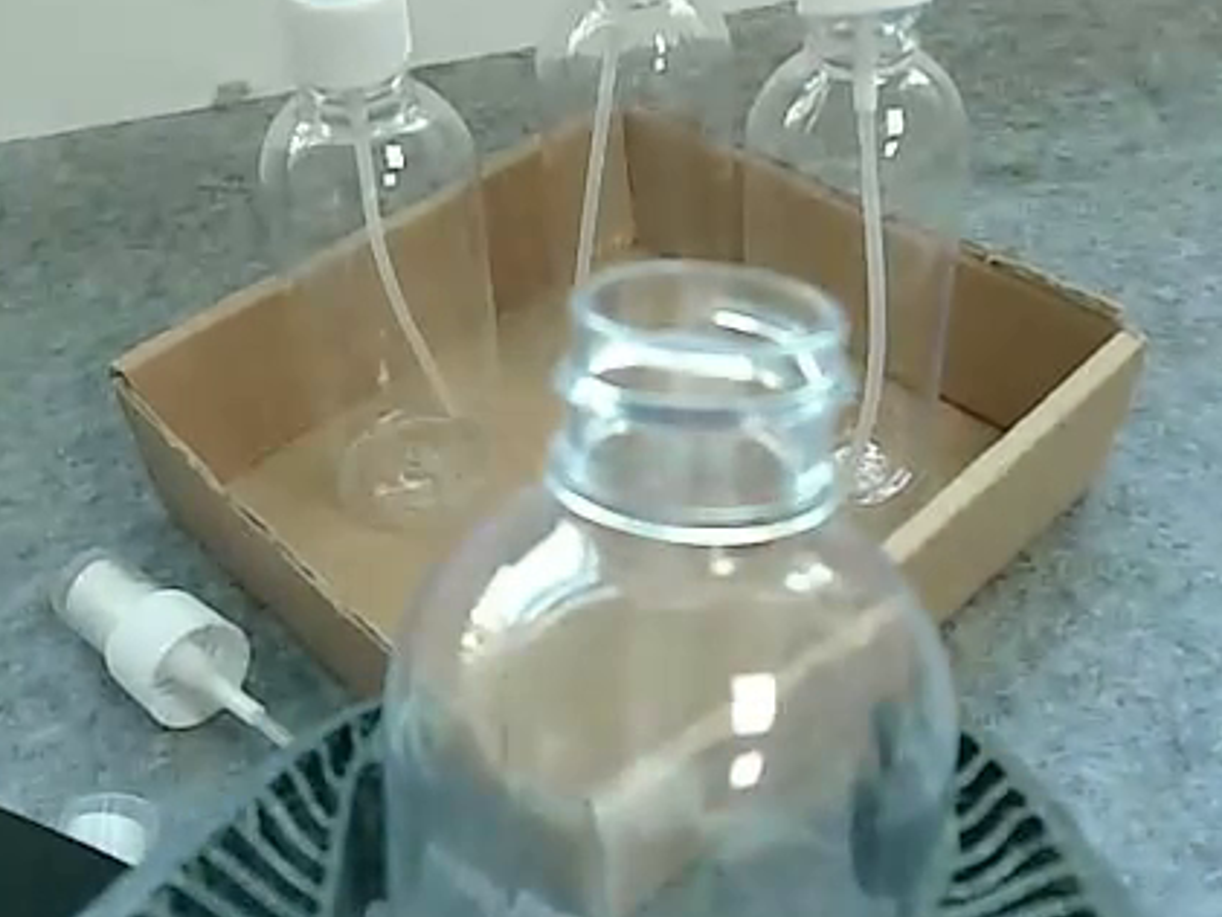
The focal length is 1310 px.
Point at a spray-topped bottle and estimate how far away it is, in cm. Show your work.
Location: (863, 114)
Opposite edges: (747, 139), (965, 139)
Span in the image = 965 − 747 = 218 px
Real span ≈ 3.9 cm
Distance from the camera = focal length × real span / span in the image = 1310 × 3.9 / 218 = 23.4 cm
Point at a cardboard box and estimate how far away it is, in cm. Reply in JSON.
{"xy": [216, 399], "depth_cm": 28.6}
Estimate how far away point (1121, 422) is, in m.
0.276
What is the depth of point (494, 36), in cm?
44.3
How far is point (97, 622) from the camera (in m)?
0.259
